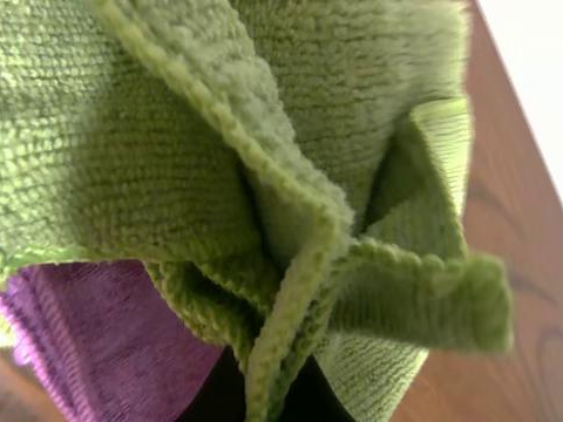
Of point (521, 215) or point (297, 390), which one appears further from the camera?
point (521, 215)

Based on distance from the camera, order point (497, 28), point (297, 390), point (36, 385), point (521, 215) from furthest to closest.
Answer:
point (521, 215)
point (497, 28)
point (36, 385)
point (297, 390)

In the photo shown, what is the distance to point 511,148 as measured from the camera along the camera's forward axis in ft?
1.031

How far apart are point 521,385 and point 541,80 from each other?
0.896 ft

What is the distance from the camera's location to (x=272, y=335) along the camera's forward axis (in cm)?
6.6

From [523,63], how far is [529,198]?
0.112 m

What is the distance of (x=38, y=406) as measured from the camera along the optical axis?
0.481 ft

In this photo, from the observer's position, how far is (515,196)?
1.066 feet

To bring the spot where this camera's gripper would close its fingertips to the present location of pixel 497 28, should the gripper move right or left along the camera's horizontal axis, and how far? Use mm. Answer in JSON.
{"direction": "right", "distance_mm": 165}

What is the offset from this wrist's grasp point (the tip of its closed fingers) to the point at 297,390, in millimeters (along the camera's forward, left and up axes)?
(-32, -8, 4)

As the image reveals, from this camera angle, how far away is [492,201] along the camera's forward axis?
30.6 centimetres

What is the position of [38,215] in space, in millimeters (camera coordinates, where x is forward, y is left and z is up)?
(67, 44, -1)

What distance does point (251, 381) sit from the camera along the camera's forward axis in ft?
0.211

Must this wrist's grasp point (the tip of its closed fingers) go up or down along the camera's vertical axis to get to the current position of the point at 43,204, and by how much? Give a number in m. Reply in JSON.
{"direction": "up", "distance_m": 0.035}

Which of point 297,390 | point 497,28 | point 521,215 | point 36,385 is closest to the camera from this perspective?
point 297,390

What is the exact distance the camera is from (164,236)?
0.258 feet

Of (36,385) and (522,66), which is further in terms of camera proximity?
(522,66)

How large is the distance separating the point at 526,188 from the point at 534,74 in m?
0.092

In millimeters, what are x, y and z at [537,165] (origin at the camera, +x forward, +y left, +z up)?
(339, -222, 39)

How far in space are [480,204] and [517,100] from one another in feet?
0.307

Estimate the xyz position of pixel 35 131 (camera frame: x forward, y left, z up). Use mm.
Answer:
(66, 44, 14)

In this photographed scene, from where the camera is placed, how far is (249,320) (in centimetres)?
8.3

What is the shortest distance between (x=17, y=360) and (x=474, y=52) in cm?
32.2

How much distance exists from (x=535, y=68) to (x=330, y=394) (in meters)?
0.338

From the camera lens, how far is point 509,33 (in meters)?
0.290

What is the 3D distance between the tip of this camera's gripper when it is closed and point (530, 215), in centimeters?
33.3

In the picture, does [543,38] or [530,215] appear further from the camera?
[530,215]
